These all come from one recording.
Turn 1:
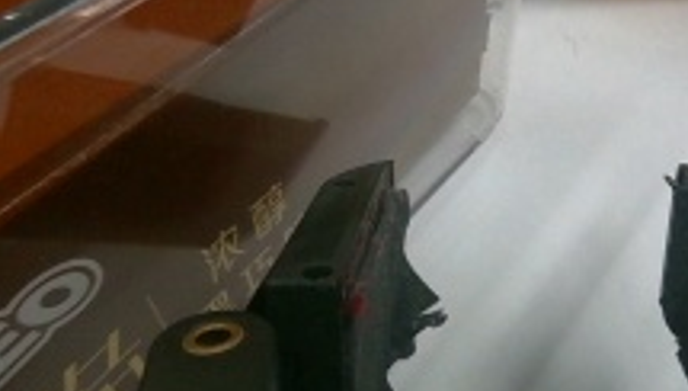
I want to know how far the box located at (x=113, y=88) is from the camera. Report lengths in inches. about 3 inches
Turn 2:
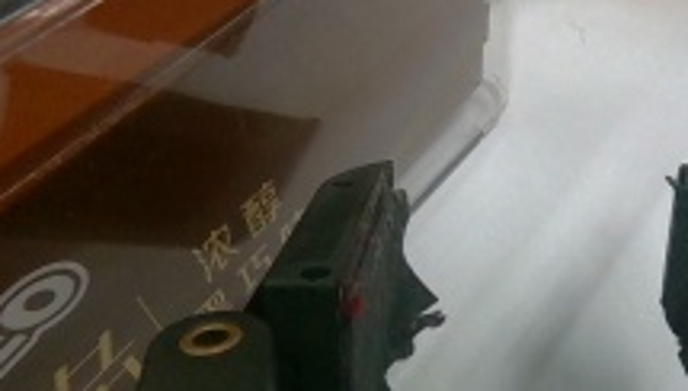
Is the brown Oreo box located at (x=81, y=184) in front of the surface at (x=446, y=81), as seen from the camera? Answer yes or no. yes
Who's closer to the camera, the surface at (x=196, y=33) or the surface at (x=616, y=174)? the surface at (x=196, y=33)
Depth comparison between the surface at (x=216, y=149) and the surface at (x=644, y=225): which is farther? the surface at (x=644, y=225)
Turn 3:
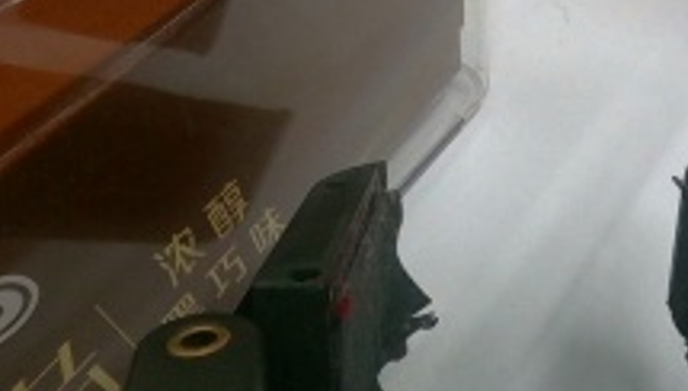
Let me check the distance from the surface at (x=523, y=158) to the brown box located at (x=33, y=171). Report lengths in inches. about 4 inches
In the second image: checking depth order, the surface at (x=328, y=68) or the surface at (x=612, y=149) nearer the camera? the surface at (x=328, y=68)
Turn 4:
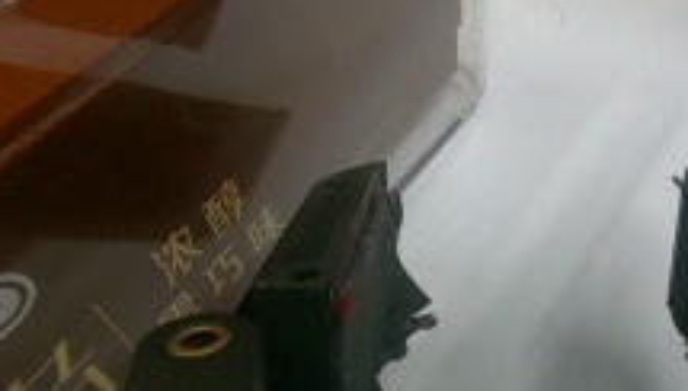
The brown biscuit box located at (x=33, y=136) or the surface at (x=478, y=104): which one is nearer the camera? the brown biscuit box located at (x=33, y=136)
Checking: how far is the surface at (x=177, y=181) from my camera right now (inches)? about 4 inches
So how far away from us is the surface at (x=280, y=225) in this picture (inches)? about 4 inches
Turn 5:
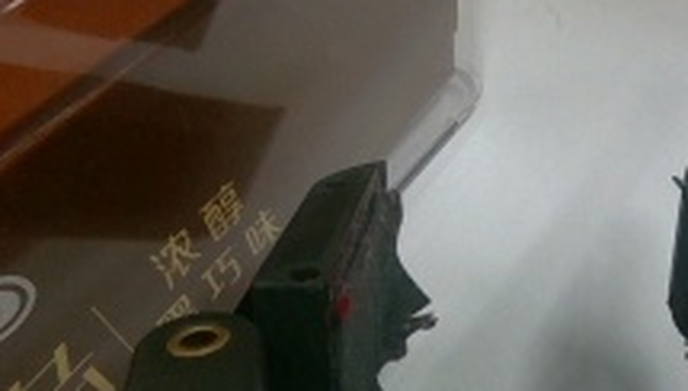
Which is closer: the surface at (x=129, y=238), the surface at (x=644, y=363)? the surface at (x=129, y=238)
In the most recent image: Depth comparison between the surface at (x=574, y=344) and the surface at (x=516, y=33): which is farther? the surface at (x=516, y=33)
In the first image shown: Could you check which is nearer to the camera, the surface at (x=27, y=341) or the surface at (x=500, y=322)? the surface at (x=27, y=341)
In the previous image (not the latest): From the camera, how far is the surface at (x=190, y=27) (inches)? about 3 inches
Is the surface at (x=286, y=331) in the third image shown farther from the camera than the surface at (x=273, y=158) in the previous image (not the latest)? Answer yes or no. no
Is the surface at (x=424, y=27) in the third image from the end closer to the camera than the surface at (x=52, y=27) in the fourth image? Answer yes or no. no
